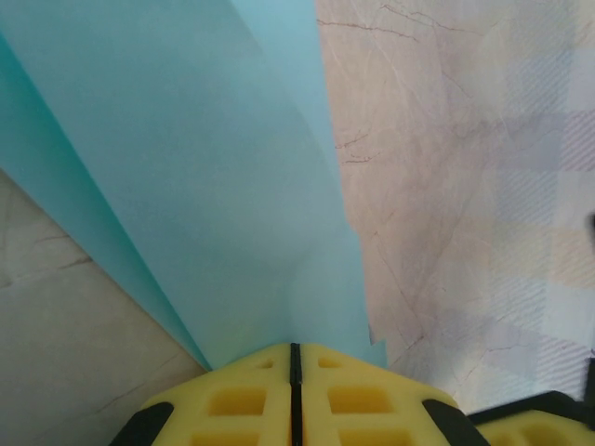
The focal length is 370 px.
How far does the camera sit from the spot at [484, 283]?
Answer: around 18.7 centimeters
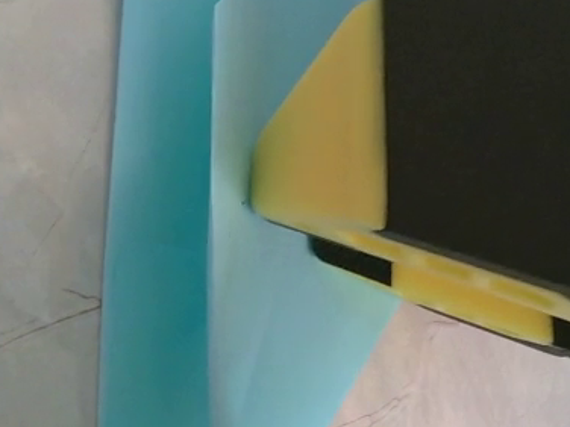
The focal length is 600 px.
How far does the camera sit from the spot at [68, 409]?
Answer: around 10.0 centimeters
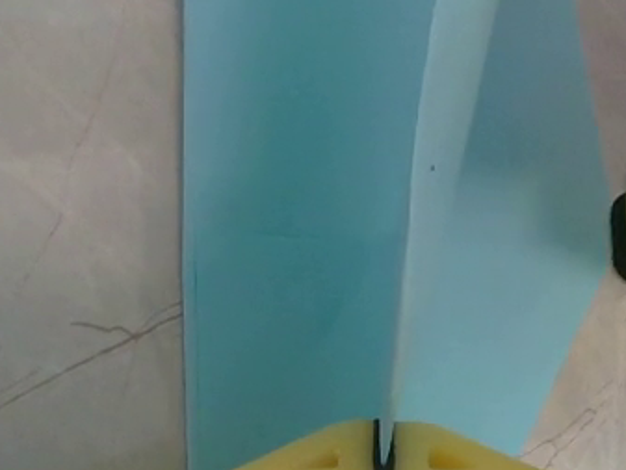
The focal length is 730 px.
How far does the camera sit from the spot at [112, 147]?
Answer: around 10.1 centimeters
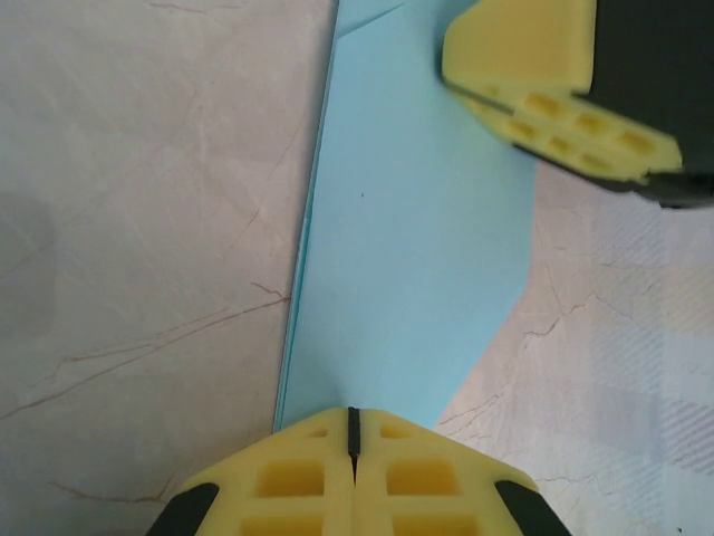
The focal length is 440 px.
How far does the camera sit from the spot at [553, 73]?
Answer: around 9.4 centimeters
